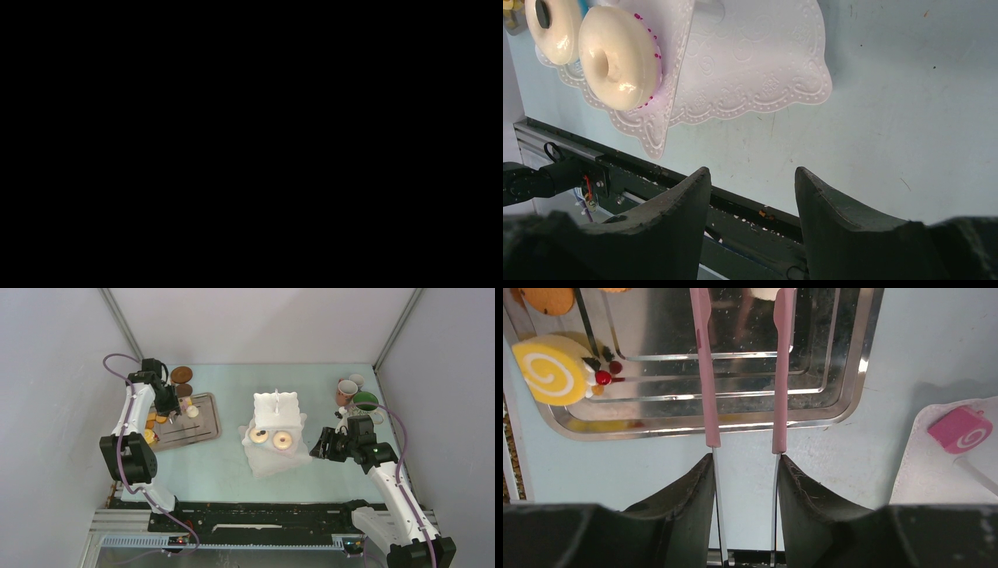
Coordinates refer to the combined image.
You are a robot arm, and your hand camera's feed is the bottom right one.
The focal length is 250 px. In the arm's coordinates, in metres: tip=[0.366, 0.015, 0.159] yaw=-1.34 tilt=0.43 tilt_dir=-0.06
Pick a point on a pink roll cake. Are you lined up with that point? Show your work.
Pink roll cake: at (960, 430)
Spot straight below the gripper: (732, 384)
Gap right in the picture ~ 0.283 m
Gap up in the picture ~ -0.060 m
Picture right, in the arm's axes = (cos(yaw), sin(yaw)) = (cos(-1.34), sin(-1.34)) = (0.229, -0.973)
Picture up, in the arm's axes = (-sin(yaw), cos(yaw)) = (0.973, 0.229)
Move = gap right * picture right + gap up * picture up = 0.283 * (0.229, -0.973) + (-0.060) * (0.973, 0.229) = (0.006, -0.289) m
Target = tip + move = (0.366, 0.015) + (0.006, -0.289) = (0.372, -0.274) m
Length of the move = sqrt(0.006**2 + (-0.289)**2) = 0.289 m
Lined up (within 0.02 m)? 0.289 >= 0.02, so no
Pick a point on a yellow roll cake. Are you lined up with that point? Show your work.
Yellow roll cake: at (550, 370)
Spot straight below the gripper: (732, 384)
Gap right in the picture ~ -0.159 m
Gap up in the picture ~ 0.031 m
Picture right, in the arm's axes = (cos(yaw), sin(yaw)) = (cos(-1.34), sin(-1.34)) = (0.229, -0.973)
Picture up, in the arm's axes = (-sin(yaw), cos(yaw)) = (0.973, 0.229)
Move = gap right * picture right + gap up * picture up = -0.159 * (0.229, -0.973) + 0.031 * (0.973, 0.229) = (-0.006, 0.162) m
Target = tip + move = (0.366, 0.015) + (-0.006, 0.162) = (0.360, 0.177) m
Length of the move = sqrt((-0.006)**2 + 0.162**2) = 0.162 m
Lined up (within 0.02 m)? 0.162 >= 0.02, so no
